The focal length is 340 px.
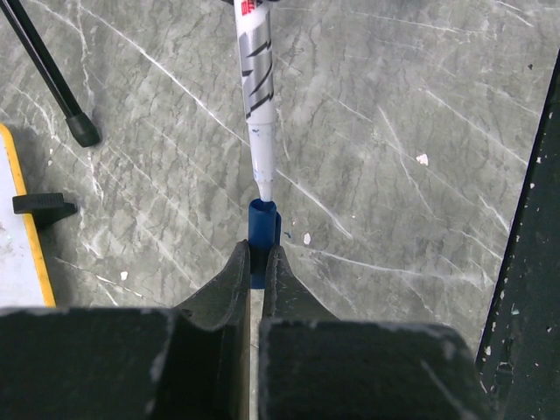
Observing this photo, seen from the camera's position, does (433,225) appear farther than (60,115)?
No

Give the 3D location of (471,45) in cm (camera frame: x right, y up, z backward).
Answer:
(15.6, 13.5, -27.4)

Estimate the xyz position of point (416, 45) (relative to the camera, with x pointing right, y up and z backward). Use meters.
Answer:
(0.113, 0.137, -0.279)

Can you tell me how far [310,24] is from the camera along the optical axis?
293mm

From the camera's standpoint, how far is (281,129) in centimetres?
27.4

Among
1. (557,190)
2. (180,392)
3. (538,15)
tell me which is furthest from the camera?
(538,15)

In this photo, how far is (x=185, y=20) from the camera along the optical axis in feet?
1.01

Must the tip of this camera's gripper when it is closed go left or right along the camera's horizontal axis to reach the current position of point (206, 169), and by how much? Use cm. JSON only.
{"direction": "left", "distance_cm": 5.1}

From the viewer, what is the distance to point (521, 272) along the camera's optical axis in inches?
9.18

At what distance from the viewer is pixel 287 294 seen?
3.56 inches

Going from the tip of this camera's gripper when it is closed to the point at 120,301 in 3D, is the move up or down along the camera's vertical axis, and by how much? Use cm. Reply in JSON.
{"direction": "down", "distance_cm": 5.0}

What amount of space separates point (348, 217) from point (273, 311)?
18.5cm

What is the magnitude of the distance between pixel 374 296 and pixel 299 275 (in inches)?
2.16

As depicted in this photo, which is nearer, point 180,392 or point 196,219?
point 180,392

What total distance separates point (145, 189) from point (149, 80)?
0.10 meters

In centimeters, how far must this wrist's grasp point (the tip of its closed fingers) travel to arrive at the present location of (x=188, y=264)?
12.7

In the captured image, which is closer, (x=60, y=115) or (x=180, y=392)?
(x=180, y=392)

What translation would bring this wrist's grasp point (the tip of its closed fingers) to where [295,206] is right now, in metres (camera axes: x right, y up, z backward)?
(0.018, 0.022, -0.110)

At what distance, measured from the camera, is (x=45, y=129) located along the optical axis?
0.30m

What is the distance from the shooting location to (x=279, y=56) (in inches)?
11.38

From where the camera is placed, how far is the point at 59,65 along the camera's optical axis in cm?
31.0

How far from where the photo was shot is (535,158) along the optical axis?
0.25 meters

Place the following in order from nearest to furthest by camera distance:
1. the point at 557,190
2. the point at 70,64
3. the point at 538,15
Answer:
1. the point at 557,190
2. the point at 538,15
3. the point at 70,64

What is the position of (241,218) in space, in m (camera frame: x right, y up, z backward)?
(-0.028, -0.005, -0.262)

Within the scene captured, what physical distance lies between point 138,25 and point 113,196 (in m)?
0.16

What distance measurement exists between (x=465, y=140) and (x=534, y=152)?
4.9 centimetres

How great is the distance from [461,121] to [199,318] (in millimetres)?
263
